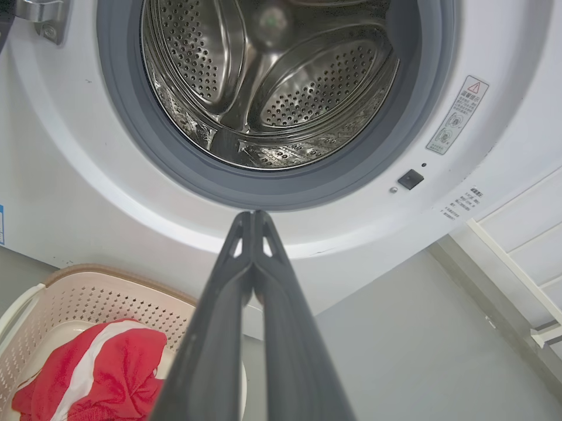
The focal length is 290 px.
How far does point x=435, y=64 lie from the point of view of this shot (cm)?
26.9 cm or so.
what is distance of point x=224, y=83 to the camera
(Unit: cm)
68.1 cm or so.
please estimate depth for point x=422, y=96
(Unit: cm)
Point x=422, y=96 sits about 29.1 cm away.
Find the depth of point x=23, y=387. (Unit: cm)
The camera is 34.8 cm from point x=23, y=387.
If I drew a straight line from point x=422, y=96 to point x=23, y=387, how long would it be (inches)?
Around 23.7 in, point to point.
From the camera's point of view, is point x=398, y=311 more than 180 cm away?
No
